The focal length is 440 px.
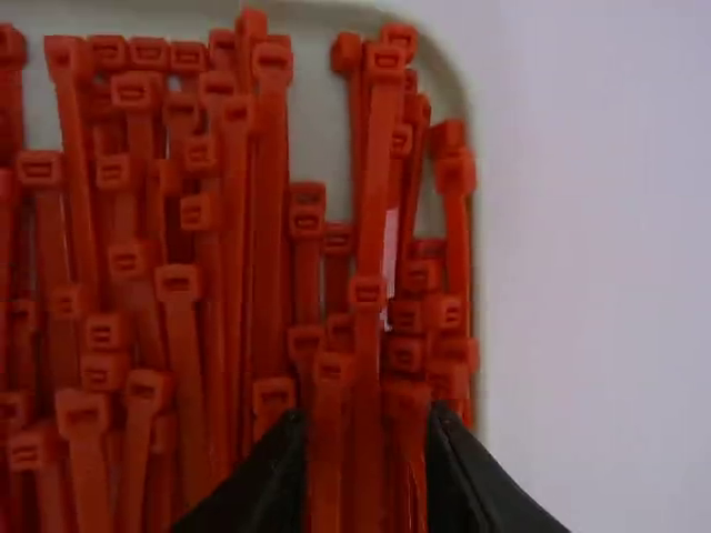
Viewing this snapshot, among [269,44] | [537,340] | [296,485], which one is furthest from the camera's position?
[537,340]

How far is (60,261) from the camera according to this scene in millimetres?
100

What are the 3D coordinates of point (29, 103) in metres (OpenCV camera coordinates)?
(-0.082, -0.041, 0.105)

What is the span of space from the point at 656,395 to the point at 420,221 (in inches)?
3.70

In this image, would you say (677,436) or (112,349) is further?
(677,436)

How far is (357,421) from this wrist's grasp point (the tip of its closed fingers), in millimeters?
8

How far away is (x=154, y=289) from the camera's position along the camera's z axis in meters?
0.097

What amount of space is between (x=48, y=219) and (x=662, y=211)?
0.173 m

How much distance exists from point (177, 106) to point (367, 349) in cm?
7.4

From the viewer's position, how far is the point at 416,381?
0.103m

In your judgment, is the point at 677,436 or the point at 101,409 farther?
the point at 677,436

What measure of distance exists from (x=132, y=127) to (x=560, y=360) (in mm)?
132

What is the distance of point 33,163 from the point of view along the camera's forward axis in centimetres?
9.7

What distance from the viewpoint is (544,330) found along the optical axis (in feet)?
0.424

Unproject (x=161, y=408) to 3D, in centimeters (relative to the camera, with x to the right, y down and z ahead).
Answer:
(-4.4, 3.0, 9.4)

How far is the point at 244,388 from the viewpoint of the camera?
100mm

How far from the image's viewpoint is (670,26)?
141 millimetres

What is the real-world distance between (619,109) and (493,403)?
0.329ft

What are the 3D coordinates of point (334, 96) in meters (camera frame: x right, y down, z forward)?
(-0.008, -0.047, 0.117)

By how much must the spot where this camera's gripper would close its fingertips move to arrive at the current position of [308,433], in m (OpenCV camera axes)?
(-0.013, 0.003, 0.004)

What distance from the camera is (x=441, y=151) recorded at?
0.370 feet

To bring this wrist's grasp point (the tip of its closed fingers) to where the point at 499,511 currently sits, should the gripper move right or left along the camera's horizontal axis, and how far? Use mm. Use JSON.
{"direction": "right", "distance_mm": 17}

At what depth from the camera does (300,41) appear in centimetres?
11.5

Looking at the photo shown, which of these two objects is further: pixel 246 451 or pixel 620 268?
pixel 620 268

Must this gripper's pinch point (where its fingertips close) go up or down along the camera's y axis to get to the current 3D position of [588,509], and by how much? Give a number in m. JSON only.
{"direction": "down", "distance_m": 0.037}

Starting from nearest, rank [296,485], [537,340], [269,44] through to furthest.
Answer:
[296,485] < [269,44] < [537,340]

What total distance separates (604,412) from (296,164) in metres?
0.117
